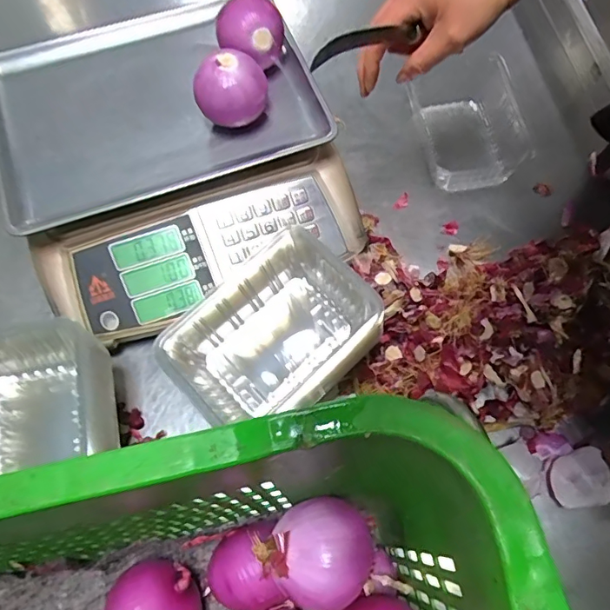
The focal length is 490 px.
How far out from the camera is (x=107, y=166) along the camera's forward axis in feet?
1.74

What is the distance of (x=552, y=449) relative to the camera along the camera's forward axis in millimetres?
463

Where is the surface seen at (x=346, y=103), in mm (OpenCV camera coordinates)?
(58, -271, 695)

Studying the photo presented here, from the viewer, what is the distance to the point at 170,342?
43.6cm

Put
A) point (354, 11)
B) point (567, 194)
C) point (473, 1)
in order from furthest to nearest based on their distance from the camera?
point (354, 11) → point (567, 194) → point (473, 1)

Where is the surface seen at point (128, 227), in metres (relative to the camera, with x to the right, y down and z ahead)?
(-0.179, -0.077, 0.522)

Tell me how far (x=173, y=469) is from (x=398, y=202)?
0.47 m

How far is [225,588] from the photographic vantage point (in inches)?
14.80

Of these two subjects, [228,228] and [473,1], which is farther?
[228,228]

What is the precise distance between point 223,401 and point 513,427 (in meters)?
0.29

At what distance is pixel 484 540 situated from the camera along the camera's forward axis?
0.20m

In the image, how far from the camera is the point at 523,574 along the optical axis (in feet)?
0.60

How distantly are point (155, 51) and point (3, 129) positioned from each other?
7.27 inches

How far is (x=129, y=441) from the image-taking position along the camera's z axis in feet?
1.68

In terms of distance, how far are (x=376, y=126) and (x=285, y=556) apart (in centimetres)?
53.6

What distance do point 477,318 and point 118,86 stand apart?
0.46 meters

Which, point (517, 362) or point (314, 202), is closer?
point (517, 362)

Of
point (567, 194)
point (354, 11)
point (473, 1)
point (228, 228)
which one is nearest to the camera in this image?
point (473, 1)

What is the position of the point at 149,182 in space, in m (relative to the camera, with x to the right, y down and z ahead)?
(-0.153, -0.120, 0.514)

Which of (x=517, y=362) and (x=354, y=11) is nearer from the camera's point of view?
(x=517, y=362)

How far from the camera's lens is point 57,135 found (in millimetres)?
548

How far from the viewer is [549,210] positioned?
59.2cm
